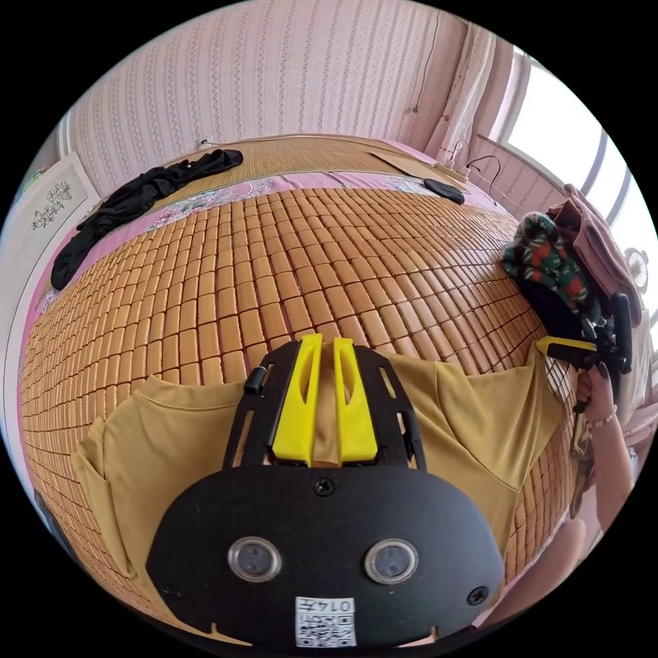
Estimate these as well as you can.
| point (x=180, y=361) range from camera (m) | 0.17 |
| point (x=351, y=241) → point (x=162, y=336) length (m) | 0.31 |
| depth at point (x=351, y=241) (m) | 0.30 |
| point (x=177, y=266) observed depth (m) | 0.24 |
